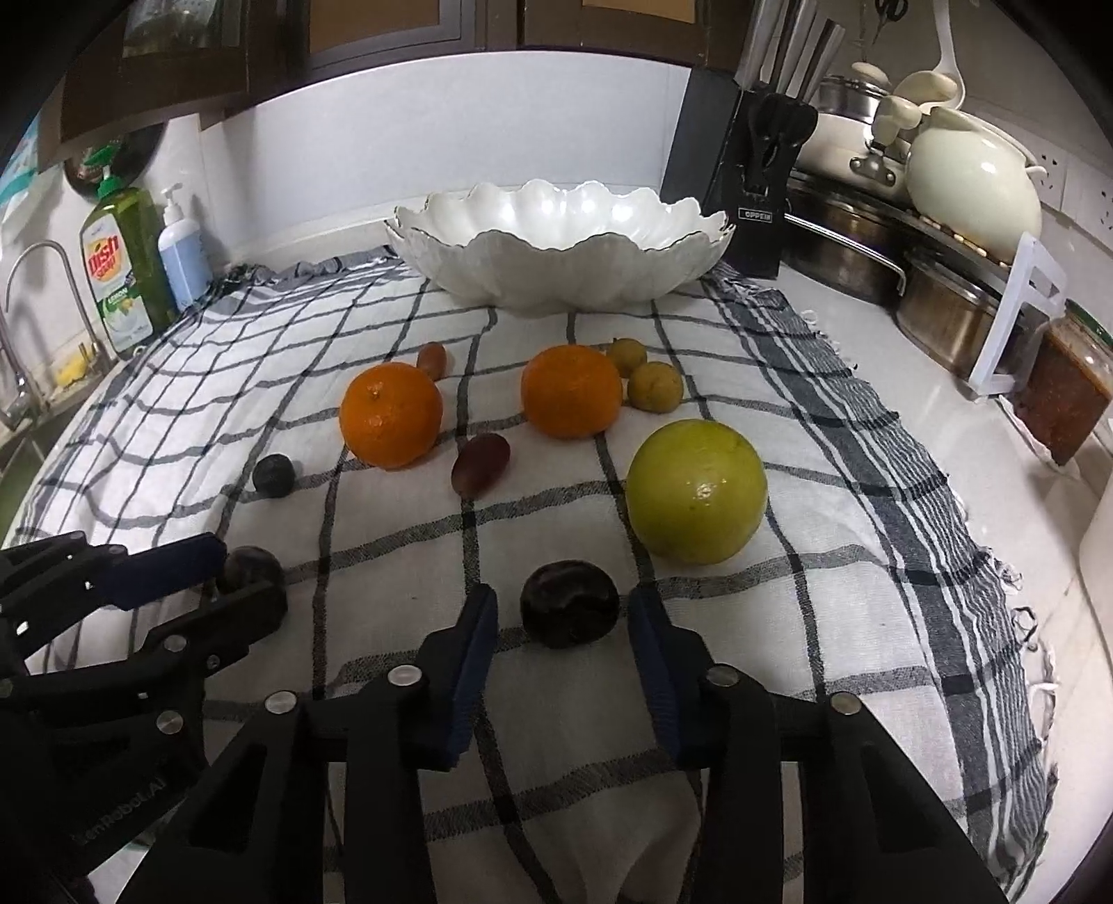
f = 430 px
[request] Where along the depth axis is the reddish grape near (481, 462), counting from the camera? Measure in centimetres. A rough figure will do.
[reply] 17 cm
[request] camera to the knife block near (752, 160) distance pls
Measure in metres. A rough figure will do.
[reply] 0.29 m
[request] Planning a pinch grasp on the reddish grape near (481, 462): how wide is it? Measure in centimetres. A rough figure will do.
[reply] 3 cm
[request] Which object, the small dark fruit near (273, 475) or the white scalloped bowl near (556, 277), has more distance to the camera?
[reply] the white scalloped bowl
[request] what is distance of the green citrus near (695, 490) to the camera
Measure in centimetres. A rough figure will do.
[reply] 12 cm
